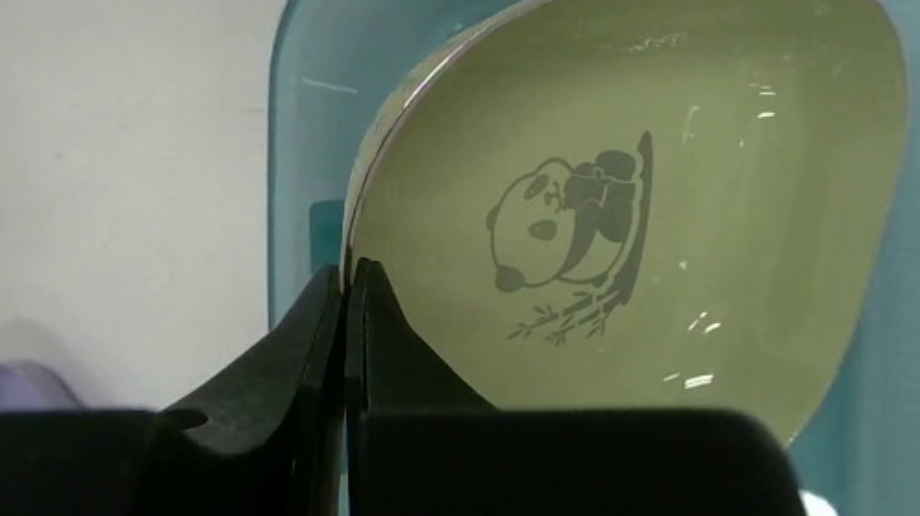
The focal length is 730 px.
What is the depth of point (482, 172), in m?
0.16
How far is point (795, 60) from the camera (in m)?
0.15
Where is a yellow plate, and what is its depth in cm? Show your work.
Pixel: (621, 198)
Opposite edges: (361, 155), (885, 217)
Size in the image = √((885 − 361)² + (217 − 155)²) = 528 px
Real size ≈ 11.5 cm
Depth = focal length × real size / size in the image = 730 × 11.5 / 528 = 15.9 cm
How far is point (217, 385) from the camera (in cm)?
8.5
